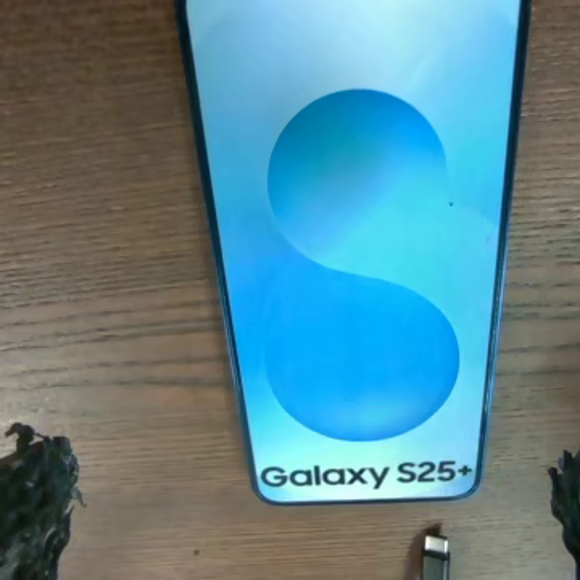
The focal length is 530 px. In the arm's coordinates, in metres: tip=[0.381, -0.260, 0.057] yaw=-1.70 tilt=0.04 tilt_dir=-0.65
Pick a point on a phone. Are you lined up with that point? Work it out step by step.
Phone: at (355, 94)
Going straight down, the gripper lands at: (318, 330)
Gap right in the picture ≈ 0.008 m
Gap up in the picture ≈ 0.063 m
Picture right, in the arm's axes = (cos(yaw), sin(yaw)) = (cos(-1.70), sin(-1.70)) = (-0.129, -0.992)
Picture up, in the arm's axes = (-sin(yaw), cos(yaw)) = (0.992, -0.129)
Move = gap right × picture right + gap up × picture up = 0.008 × (-0.129, -0.992) + 0.063 × (0.992, -0.129) = (0.061, -0.016) m
Target = tip + move = (0.381, -0.260) + (0.061, -0.016) = (0.442, -0.276) m
Distance to move = √(0.061² + (-0.016)²) = 0.063 m
Lined up (within 0.02 m)? 0.063 ≥ 0.02, so no
